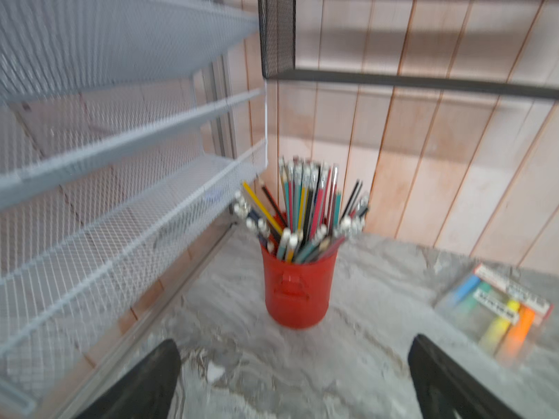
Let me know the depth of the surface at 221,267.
about 38 cm
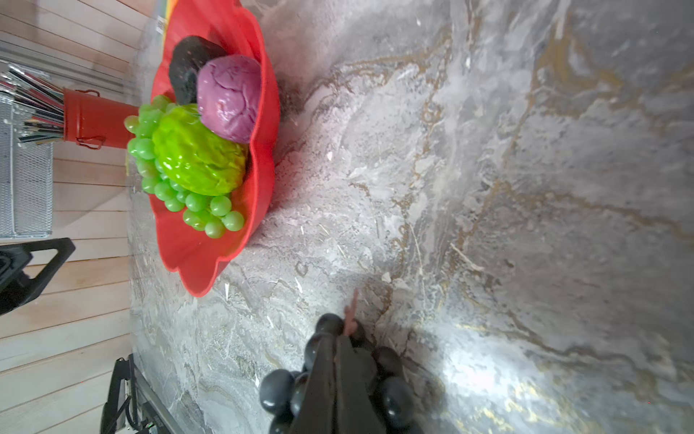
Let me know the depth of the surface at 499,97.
about 11 cm
